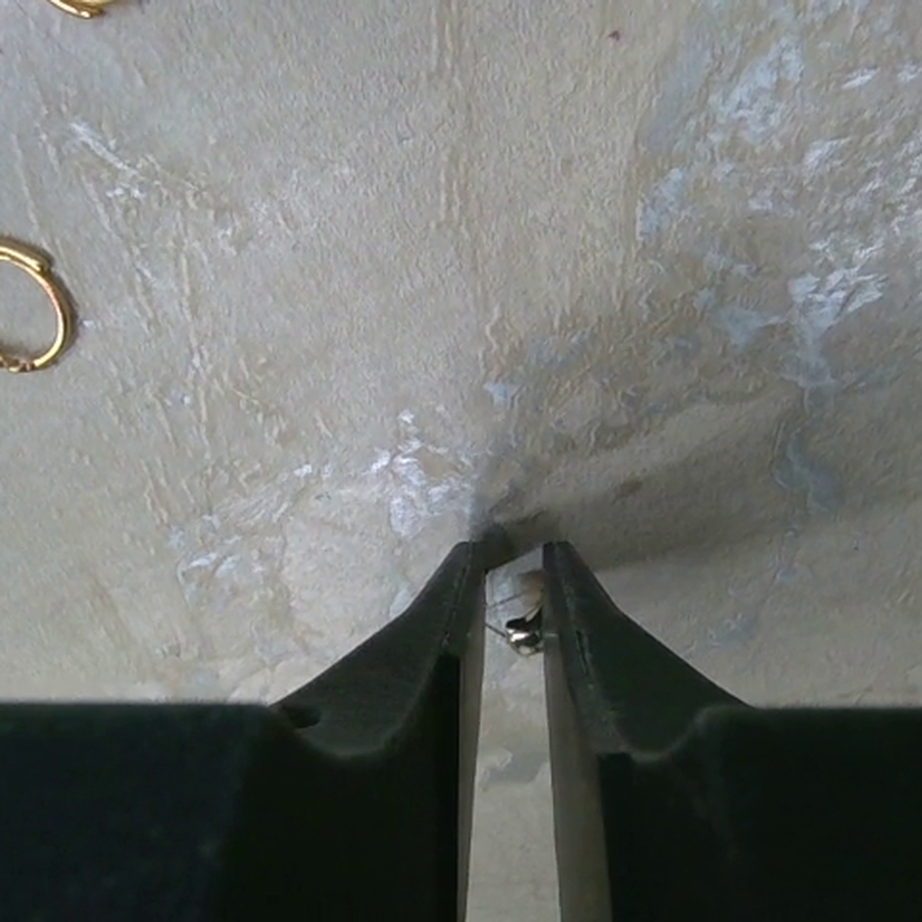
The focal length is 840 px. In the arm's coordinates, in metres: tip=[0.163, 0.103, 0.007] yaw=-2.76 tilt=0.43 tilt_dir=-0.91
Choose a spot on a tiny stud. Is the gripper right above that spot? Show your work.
Tiny stud: pixel (523, 627)
Where the gripper would land: (513, 551)
Offset right in the picture ≈ 0.002 m
Offset up in the picture ≈ -0.017 m
Picture right, in the arm's axes = (cos(yaw), sin(yaw)) = (cos(-2.76), sin(-2.76)) = (-0.928, -0.372)
Picture up, in the arm's axes = (-sin(yaw), cos(yaw)) = (0.372, -0.928)
Move = offset right × picture right + offset up × picture up = 0.002 × (-0.928, -0.372) + (-0.017) × (0.372, -0.928) = (-0.008, 0.015) m
New position = tip + move = (0.163, 0.103) + (-0.008, 0.015) = (0.155, 0.118) m
Length of the move = √((-0.008)² + 0.015²) = 0.017 m
Lined up (within 0.02 m)? 0.017 < 0.02, so yes
